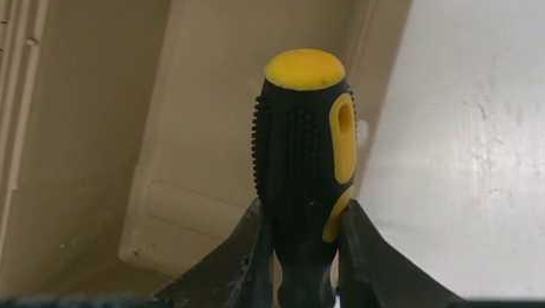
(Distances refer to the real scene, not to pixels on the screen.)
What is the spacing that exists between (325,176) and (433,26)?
0.35 metres

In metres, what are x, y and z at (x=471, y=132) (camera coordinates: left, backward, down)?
(-0.171, -0.420, -0.018)

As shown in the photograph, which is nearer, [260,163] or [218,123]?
[260,163]

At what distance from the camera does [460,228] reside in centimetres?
43.2

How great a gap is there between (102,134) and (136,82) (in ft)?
0.18

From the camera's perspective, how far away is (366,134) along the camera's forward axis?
0.28 metres

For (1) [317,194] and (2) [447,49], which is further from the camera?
(2) [447,49]

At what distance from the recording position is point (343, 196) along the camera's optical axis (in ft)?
0.41

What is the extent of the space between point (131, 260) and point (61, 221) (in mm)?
114

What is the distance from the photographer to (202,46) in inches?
18.66

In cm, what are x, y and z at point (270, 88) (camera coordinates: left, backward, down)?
(0.0, -10.9, -1.4)

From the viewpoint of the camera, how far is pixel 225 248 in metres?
0.10

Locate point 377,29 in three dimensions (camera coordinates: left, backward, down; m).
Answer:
(-0.057, -0.267, -0.067)

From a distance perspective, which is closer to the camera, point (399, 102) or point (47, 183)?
point (47, 183)

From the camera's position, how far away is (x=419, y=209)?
440 mm

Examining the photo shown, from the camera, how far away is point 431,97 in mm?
426

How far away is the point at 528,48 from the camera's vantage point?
39.9cm

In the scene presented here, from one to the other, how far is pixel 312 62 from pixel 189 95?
387 mm

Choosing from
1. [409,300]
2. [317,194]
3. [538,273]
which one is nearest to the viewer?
[409,300]

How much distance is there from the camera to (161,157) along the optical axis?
499 mm

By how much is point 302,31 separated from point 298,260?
1.133ft

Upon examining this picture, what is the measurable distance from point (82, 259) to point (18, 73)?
0.19 m

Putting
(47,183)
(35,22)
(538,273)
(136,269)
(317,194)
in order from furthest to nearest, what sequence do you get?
(136,269) → (538,273) → (47,183) → (35,22) → (317,194)
